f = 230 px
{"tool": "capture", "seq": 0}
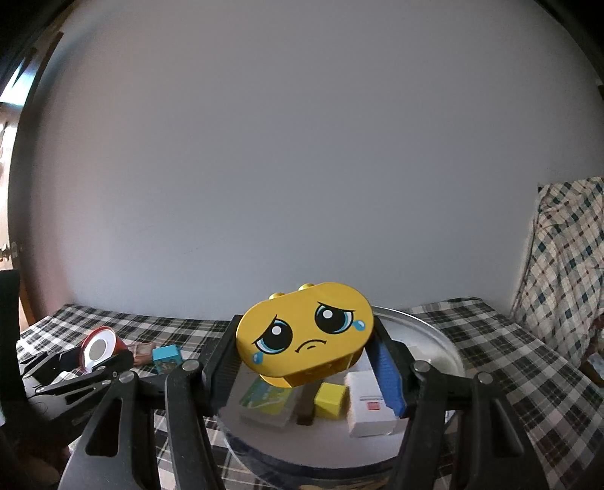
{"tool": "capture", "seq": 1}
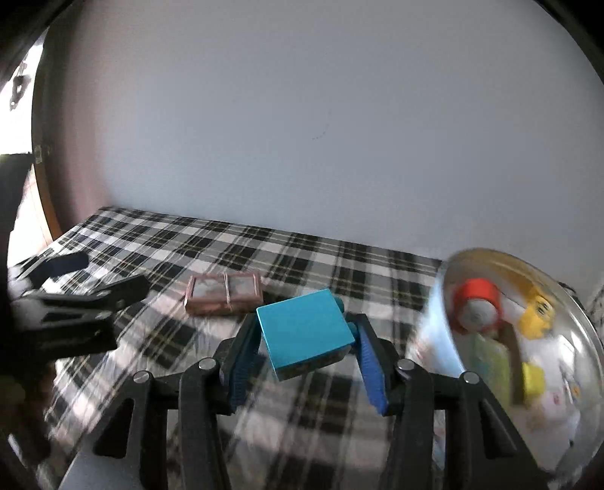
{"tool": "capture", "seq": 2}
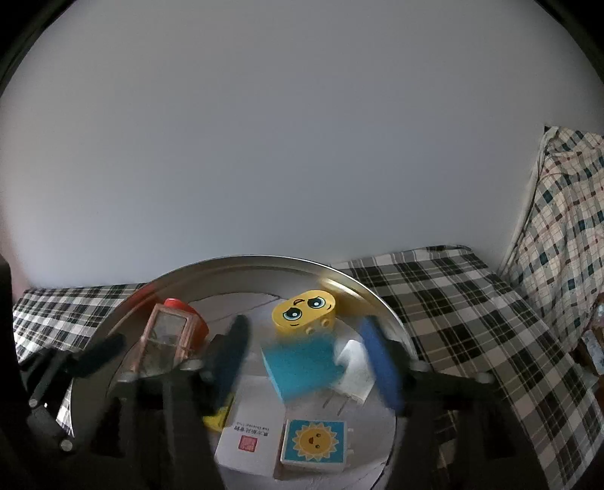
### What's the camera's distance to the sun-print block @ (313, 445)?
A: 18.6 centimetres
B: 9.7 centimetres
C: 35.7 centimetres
B

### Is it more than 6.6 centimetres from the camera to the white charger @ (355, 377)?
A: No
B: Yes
B

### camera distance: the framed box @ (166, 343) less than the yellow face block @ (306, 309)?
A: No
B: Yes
B

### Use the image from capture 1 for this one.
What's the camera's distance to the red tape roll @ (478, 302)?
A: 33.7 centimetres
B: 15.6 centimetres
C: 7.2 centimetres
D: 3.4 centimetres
B

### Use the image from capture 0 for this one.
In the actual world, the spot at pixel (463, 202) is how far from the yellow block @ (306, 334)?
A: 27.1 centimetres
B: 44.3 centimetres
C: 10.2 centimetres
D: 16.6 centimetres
B

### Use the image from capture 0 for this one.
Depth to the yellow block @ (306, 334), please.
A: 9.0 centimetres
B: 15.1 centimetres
A

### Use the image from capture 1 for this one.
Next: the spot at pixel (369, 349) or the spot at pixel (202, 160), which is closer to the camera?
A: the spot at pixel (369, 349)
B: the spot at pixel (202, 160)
A

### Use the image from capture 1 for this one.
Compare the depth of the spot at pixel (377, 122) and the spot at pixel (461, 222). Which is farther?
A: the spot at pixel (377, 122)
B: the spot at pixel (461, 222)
B

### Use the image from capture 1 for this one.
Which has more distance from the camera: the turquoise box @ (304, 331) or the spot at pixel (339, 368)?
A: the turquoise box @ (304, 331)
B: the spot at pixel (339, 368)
B

